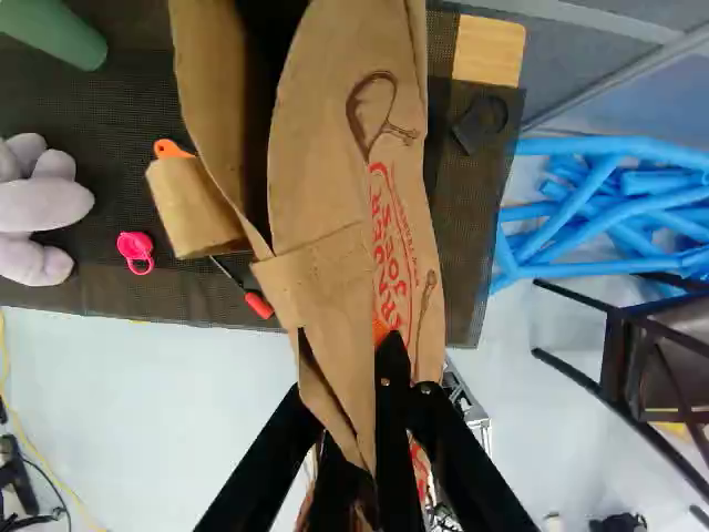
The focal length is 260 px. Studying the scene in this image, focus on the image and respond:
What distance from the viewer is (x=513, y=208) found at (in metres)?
1.096

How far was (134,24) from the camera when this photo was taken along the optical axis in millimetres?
426

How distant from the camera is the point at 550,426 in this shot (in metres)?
1.364

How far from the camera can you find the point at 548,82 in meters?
0.666

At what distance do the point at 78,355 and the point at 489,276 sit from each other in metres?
1.854

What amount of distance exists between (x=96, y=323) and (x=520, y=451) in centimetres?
221.0

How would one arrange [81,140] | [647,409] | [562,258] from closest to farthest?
[81,140], [647,409], [562,258]

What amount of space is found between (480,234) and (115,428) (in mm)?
1958

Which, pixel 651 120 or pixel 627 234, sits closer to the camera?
pixel 651 120

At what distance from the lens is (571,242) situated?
3.317 feet

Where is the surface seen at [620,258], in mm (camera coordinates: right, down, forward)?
(1138, -75, 1168)

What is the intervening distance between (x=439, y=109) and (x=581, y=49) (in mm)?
351

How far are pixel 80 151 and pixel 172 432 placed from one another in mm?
1450

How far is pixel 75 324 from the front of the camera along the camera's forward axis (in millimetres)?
1221

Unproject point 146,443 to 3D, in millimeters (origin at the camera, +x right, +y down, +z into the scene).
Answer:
(-1163, 893, 1370)

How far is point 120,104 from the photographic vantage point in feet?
1.497

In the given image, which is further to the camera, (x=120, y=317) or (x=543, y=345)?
(x=543, y=345)

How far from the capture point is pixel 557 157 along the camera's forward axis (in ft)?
3.290

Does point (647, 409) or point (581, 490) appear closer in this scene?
point (647, 409)

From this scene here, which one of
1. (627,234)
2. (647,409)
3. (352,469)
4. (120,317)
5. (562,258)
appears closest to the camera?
(352,469)

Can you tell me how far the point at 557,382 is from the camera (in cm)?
131.4

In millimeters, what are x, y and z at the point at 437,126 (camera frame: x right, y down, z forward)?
(126, -265, 471)

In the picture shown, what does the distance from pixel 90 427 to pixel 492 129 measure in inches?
85.86
